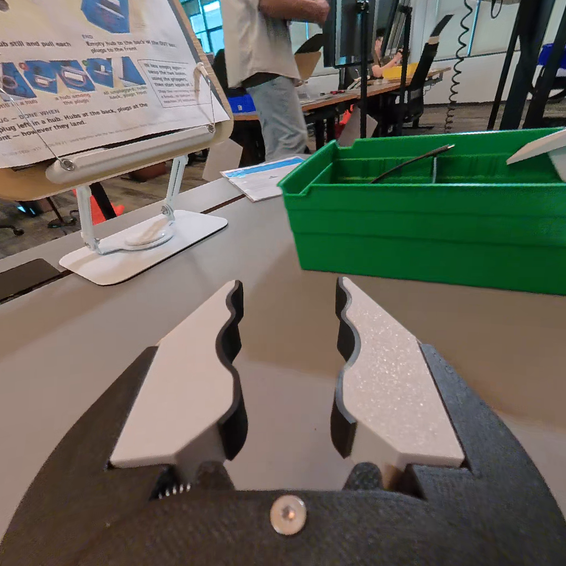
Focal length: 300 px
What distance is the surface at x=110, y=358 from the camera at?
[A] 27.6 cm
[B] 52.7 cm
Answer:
[A] 27.6 cm
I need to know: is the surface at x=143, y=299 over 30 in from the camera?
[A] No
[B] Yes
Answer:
[A] No
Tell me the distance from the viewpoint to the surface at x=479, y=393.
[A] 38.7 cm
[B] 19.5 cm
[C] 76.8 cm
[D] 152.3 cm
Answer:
[B] 19.5 cm
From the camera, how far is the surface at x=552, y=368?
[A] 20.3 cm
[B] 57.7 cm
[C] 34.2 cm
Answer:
[A] 20.3 cm
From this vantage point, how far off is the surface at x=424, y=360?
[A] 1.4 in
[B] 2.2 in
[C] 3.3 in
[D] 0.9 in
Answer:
[C] 3.3 in
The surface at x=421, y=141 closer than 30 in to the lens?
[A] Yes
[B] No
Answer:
[A] Yes
